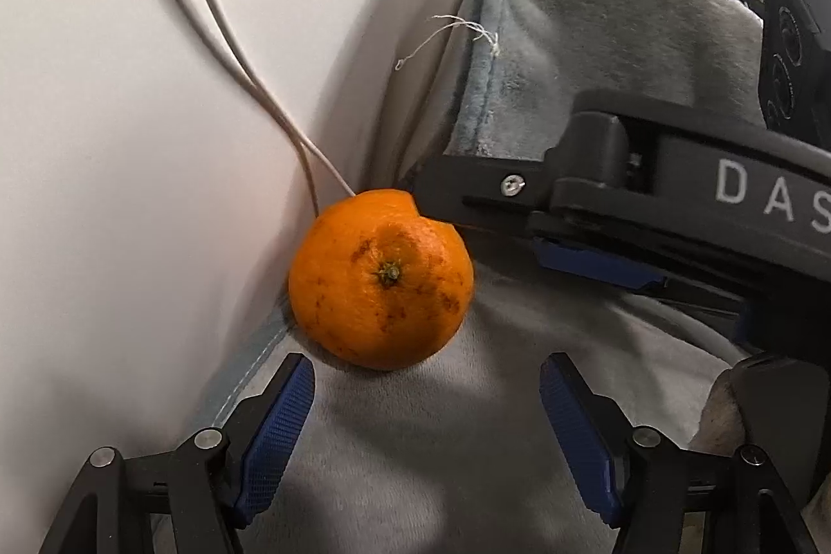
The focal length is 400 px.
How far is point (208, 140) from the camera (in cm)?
7.2
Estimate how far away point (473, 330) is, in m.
0.179
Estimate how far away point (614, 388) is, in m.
0.173
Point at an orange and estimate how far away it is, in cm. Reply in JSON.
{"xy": [379, 278], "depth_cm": 12.8}
